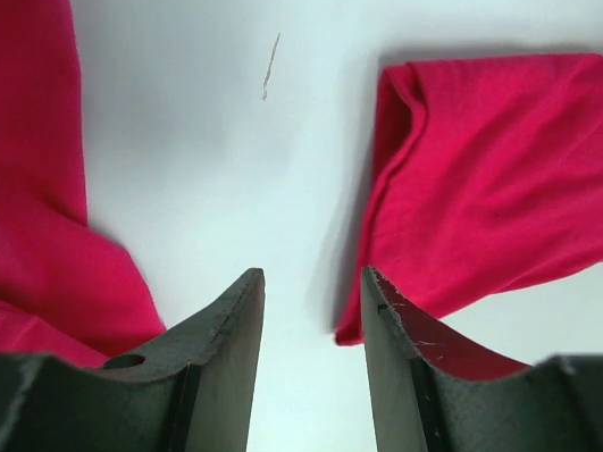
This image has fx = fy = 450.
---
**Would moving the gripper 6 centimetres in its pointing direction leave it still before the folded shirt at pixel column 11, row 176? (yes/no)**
No

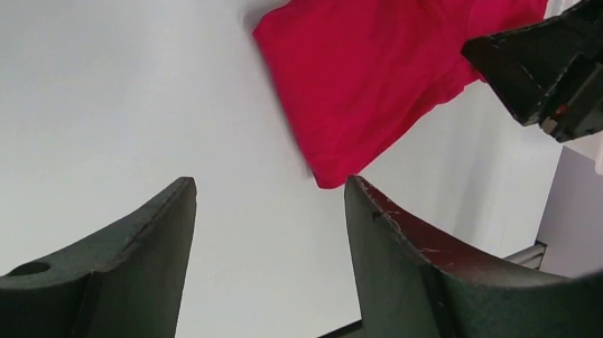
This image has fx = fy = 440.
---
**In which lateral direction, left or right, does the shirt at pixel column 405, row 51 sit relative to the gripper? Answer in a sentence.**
With the gripper as reference, the shirt at pixel column 405, row 51 sits to the right.

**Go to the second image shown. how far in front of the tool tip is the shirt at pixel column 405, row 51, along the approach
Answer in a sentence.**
Only counting the approach direction, the shirt at pixel column 405, row 51 is forward of the fingertip plane by 21.2 centimetres.

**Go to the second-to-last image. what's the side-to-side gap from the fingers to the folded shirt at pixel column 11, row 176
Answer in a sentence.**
For the fingers to line up with the folded shirt at pixel column 11, row 176, the hand should shift 10.0 centimetres to the left.

